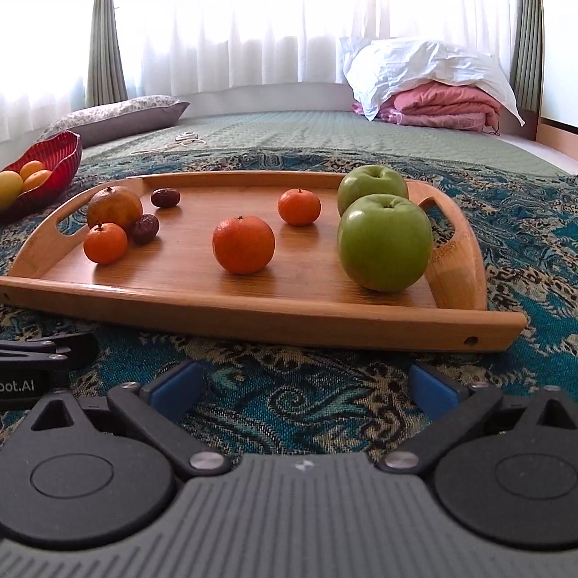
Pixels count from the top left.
If sunlight bounced off a mirror at the green fruit seen at (385,236) and landed on the tangerine seen at (243,240), which way in the frame would the reflected light travel, left or right?
A: right
B: left
-> B: left
To check whether a tray fits between them, you run a ruler from the tangerine seen at (243,240) toward the green fruit seen at (385,236). Which way in the picture does it point, right or left?
A: left
B: right
-> B: right
